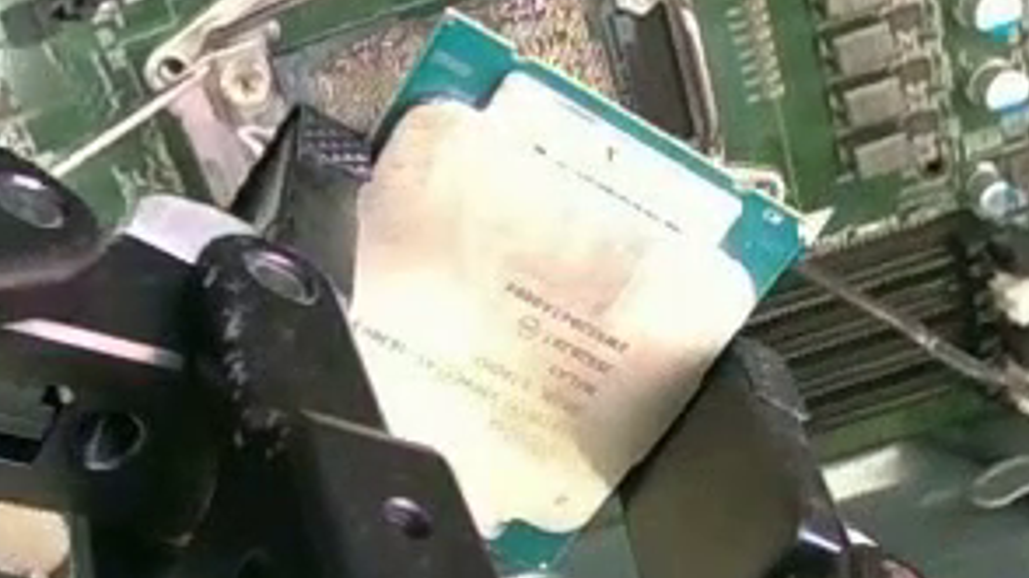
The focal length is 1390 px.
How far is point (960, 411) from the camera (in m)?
0.28
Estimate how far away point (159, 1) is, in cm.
23.9
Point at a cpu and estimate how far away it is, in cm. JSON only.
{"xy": [568, 320], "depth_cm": 14.6}
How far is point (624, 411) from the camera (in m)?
0.15
